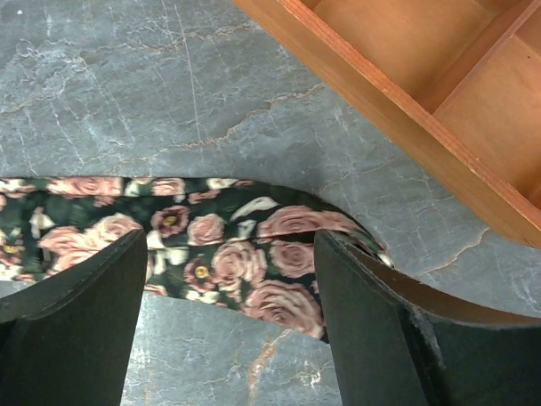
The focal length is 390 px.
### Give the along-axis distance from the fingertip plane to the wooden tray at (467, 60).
9.0 cm.

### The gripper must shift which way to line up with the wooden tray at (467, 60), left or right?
Right.

